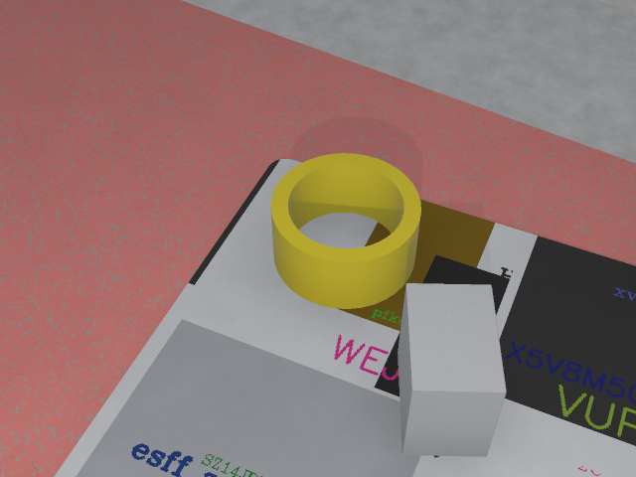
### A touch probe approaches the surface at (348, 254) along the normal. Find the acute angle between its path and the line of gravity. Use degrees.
0

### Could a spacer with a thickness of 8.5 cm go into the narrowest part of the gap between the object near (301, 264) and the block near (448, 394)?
No

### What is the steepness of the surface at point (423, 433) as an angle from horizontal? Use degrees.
90

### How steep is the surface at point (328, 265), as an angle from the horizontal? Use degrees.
89

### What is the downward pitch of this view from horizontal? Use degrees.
49

